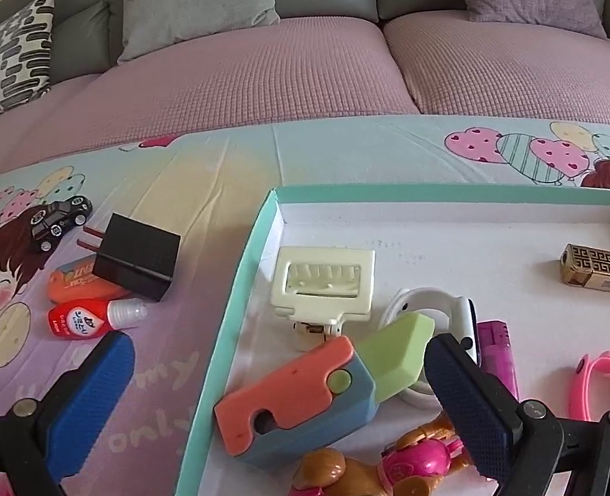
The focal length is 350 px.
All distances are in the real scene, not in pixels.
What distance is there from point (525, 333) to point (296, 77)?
0.412 meters

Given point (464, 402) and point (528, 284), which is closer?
point (464, 402)

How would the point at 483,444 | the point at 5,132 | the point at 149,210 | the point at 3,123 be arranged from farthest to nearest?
the point at 3,123 → the point at 5,132 → the point at 149,210 → the point at 483,444

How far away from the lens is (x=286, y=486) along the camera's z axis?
0.133 m

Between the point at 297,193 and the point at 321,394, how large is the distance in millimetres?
129

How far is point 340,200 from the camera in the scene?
219 mm

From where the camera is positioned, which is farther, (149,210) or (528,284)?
(149,210)

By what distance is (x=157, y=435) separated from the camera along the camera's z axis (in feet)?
0.518

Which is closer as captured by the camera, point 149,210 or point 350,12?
point 149,210

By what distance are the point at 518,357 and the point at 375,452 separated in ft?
0.288

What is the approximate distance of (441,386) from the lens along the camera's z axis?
3.75 inches

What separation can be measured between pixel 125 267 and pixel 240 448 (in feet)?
0.416

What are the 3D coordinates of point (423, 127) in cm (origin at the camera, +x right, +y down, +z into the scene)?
(11.2, -11.1, 29.9)

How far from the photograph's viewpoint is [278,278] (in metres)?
0.177

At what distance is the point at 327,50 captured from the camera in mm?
496

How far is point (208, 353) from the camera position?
0.616ft

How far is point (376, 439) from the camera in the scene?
0.463 feet

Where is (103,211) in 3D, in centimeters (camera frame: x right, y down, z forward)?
(-18.7, -3.2, 28.4)

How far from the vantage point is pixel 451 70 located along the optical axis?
0.408 metres

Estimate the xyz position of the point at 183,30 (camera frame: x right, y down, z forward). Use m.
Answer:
(-0.265, -0.488, 0.637)

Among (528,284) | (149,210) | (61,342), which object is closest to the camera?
(528,284)

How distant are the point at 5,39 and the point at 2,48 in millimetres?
32

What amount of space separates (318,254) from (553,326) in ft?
0.464
